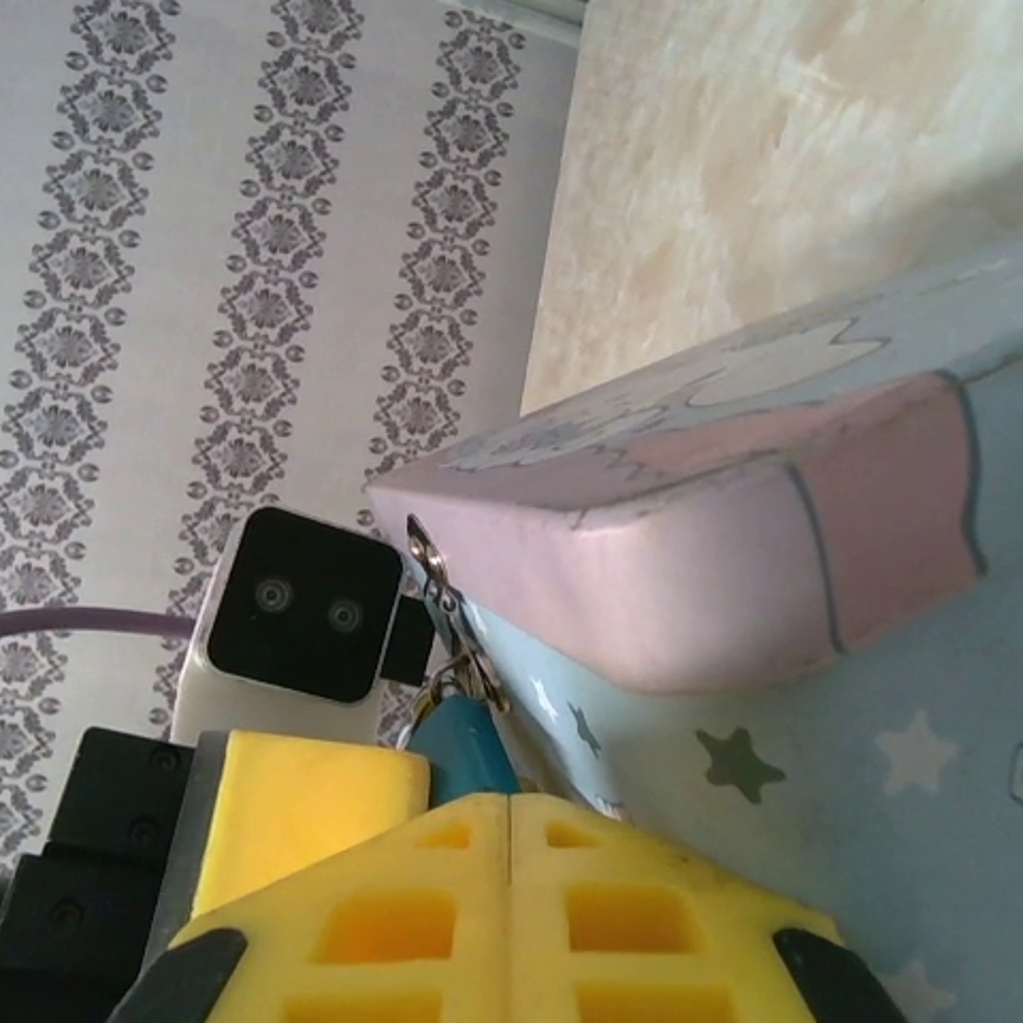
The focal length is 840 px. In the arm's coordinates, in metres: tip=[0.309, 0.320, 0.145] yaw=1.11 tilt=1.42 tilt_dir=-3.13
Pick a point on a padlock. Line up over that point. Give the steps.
Padlock: at (461, 751)
Spot straight below the gripper: right of the picture
Error right in the picture ~ -0.020 m
Error up in the picture ~ 0.017 m
Picture right, in the arm's axes = (cos(yaw), sin(yaw)) = (cos(1.11), sin(1.11)) = (0.445, 0.896)
Picture up, in the arm's axes = (-sin(yaw), cos(yaw)) = (-0.896, 0.445)
Move = error right * picture right + error up * picture up = -0.020 * (0.445, 0.896) + 0.017 * (-0.896, 0.445) = (-0.024, -0.010) m
Goal = tip + move = (0.309, 0.320) + (-0.024, -0.010) = (0.285, 0.310) m
Length of the move = sqrt((-0.024)**2 + (-0.010)**2) = 0.026 m
Lined up before the move (within 0.02 m)? 0.026 >= 0.02, so no
